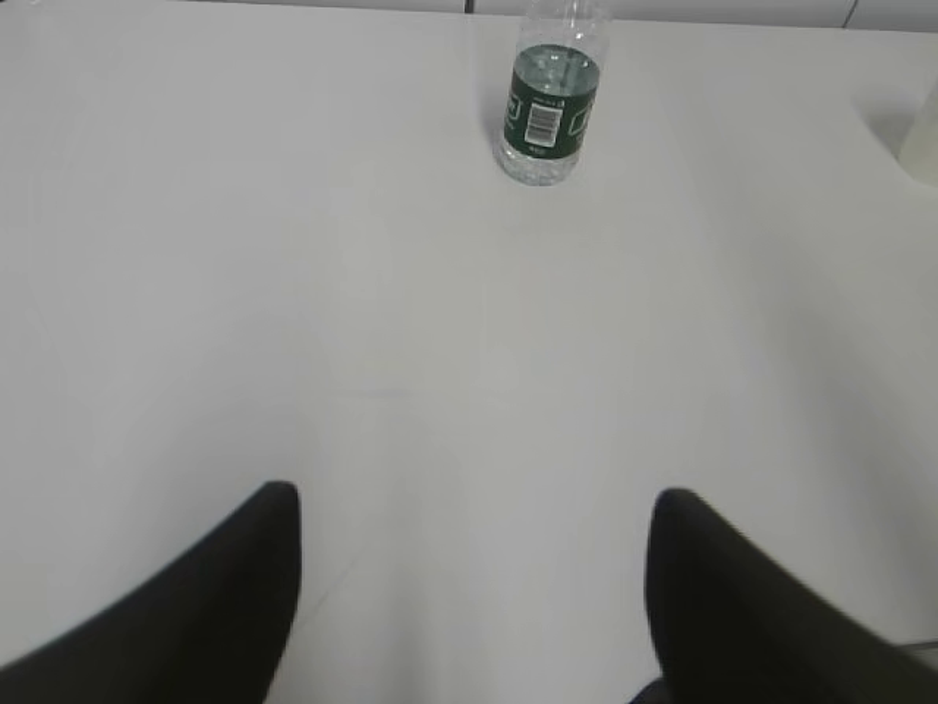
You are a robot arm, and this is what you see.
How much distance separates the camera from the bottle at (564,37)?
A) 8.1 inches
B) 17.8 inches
B
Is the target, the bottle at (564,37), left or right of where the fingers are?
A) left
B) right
B
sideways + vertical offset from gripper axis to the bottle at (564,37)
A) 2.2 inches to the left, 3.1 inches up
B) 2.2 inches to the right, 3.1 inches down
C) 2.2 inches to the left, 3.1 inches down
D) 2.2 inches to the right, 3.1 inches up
D
